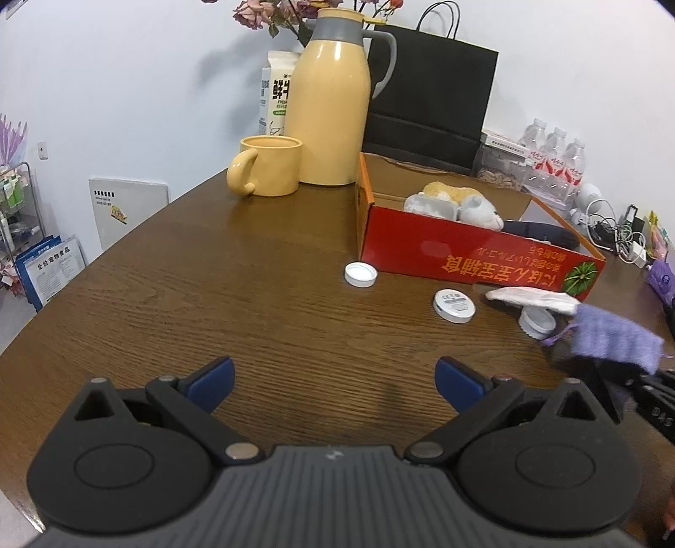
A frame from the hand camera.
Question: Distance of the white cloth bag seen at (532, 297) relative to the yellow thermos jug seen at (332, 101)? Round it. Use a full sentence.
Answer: The distance separating the yellow thermos jug seen at (332, 101) and the white cloth bag seen at (532, 297) is roughly 15 inches.

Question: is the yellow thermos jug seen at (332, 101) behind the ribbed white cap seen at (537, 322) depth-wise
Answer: Yes

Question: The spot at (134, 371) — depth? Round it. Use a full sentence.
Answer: The spot at (134, 371) is at a depth of 7 inches.

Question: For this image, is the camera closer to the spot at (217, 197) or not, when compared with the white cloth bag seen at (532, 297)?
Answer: No

